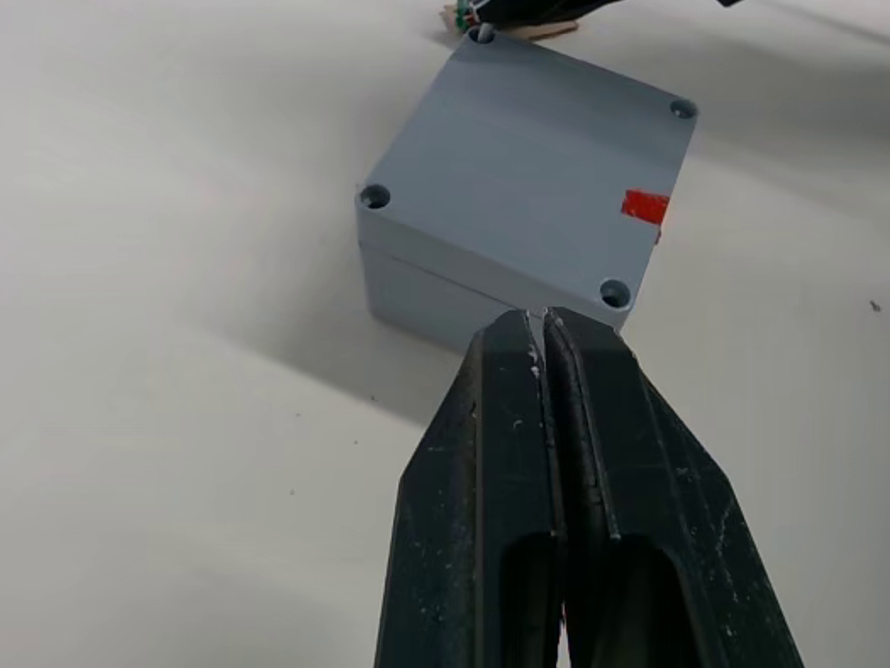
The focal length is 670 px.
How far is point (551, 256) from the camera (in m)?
0.155
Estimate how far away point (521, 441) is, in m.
0.065
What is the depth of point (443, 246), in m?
0.156
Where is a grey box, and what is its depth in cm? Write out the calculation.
Pixel: (490, 211)
Endpoints: (384, 156), (650, 252)
Apparent size = √((650 - 384)² + (252 - 156)²) = 283 px
Real size ≈ 6.9 cm
Depth = focal length · real size / apparent size = 670 · 6.9 / 283 = 16.3 cm
